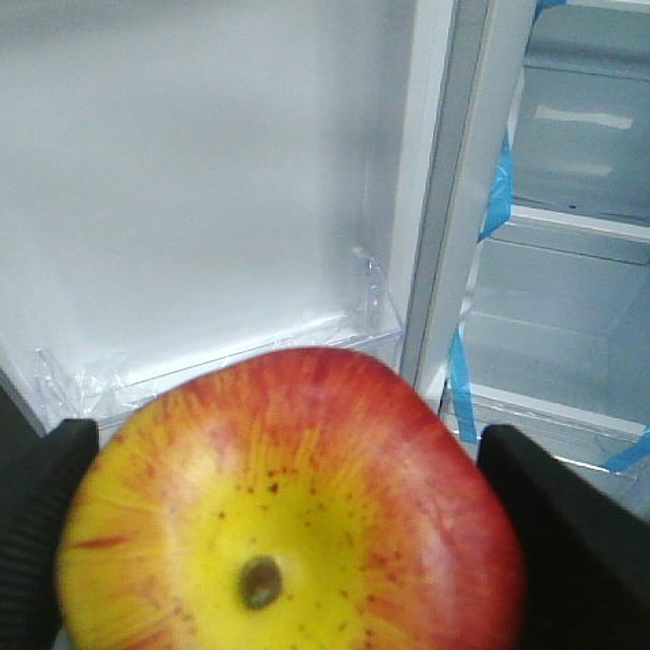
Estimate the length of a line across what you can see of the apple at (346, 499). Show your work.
Physical span ≈ 5.9 cm
Edge pixels: (75, 499), (496, 499)
Span in pixels = 496 − 75 = 421 px
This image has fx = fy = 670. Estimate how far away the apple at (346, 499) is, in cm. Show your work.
Distance = focal length × physical span / span in pixels = 670 × 5.9 / 421 = 9.4 cm
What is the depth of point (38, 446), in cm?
10.2
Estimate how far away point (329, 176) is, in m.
0.48
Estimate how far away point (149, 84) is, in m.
0.38
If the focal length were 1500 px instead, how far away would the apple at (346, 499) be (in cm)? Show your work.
Distance = focal length × physical span / span in pixels = 1500 × 5.9 / 421 = 21.0 cm
